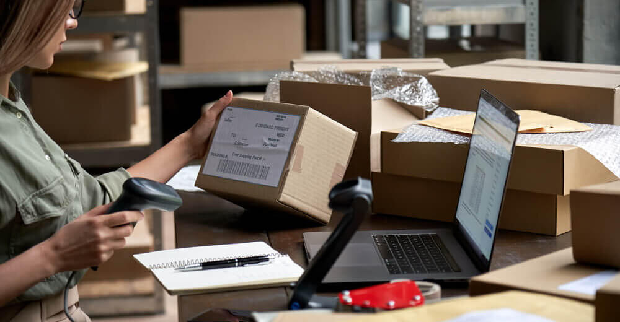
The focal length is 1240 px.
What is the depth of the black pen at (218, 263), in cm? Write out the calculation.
Edges: (174, 269), (273, 258)
Real span across the line of sight ~ 15.5 cm
Apparent span = sqrt((273 - 174)**2 + (269 - 258)**2) = 100 px
Distance = focal length * real span / apparent span = 1240 * 15.5 / 100 = 192.2 cm
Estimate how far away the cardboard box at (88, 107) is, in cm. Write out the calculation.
Edges: (29, 103), (137, 103)
Real span across the line of sight ~ 30.6 cm
Apparent span = 137 - 29 = 108 px
Distance = focal length * real span / apparent span = 1240 * 30.6 / 108 = 351.3 cm
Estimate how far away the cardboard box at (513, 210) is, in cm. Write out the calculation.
Edges: (374, 193), (570, 217)
Real span across the line of sight ~ 34.3 cm
Apparent span = sqrt((570 - 374)**2 + (217 - 193)**2) = 197 px
Distance = focal length * real span / apparent span = 1240 * 34.3 / 197 = 215.9 cm
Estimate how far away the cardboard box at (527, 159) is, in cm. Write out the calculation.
Edges: (380, 156), (614, 174)
Real span across the line of sight ~ 38.6 cm
Apparent span = sqrt((614 - 380)**2 + (174 - 156)**2) = 235 px
Distance = focal length * real span / apparent span = 1240 * 38.6 / 235 = 203.7 cm
